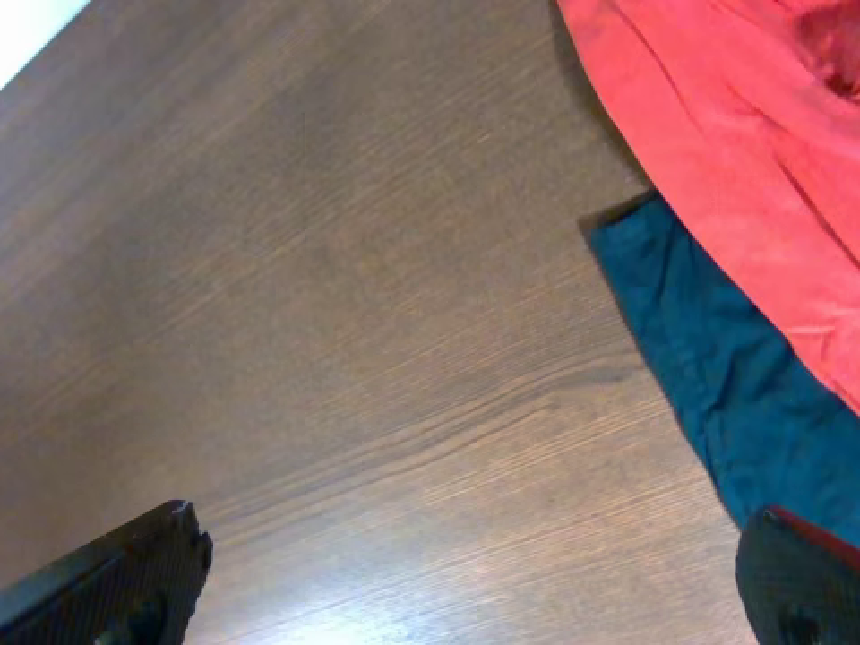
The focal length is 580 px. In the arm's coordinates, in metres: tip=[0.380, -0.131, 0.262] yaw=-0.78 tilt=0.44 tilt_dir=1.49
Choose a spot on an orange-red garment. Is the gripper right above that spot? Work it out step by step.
Orange-red garment: pixel (832, 122)
Where the gripper would land: (602, 337)
Gap right in the image ≈ 0.105 m
Gap up in the image ≈ 0.110 m
Image right, in the arm's axes = (cos(yaw), sin(yaw)) = (cos(-0.78), sin(-0.78)) = (0.711, -0.703)
Image up, in the arm's axes = (-sin(yaw), cos(yaw)) = (0.703, 0.711)
Move = gap right × image right + gap up × image up = 0.105 × (0.711, -0.703) + 0.110 × (0.703, 0.711) = (0.152, 0.004) m
New position = tip + move = (0.380, -0.131) + (0.152, 0.004) = (0.532, -0.127) m
Distance to move = √(0.152² + 0.004²) = 0.152 m
Lined up (within 0.02 m)? 0.152 ≥ 0.02, so no
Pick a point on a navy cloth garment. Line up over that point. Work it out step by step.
Navy cloth garment: pixel (789, 450)
Where the gripper would land: (602, 337)
Gap right in the image ≈ 0.102 m
Gap up in the image ≈ -0.055 m
Image right, in the arm's axes = (cos(yaw), sin(yaw)) = (cos(-0.78), sin(-0.78)) = (0.711, -0.703)
Image up, in the arm's axes = (-sin(yaw), cos(yaw)) = (0.703, 0.711)
Move = gap right × image right + gap up × image up = 0.102 × (0.711, -0.703) + (-0.055) × (0.703, 0.711) = (0.034, -0.111) m
New position = tip + move = (0.380, -0.131) + (0.034, -0.111) = (0.414, -0.242) m
Distance to move = √(0.034² + (-0.111)²) = 0.116 m
Lined up already (within 0.02 m)? 0.116 ≥ 0.02, so no
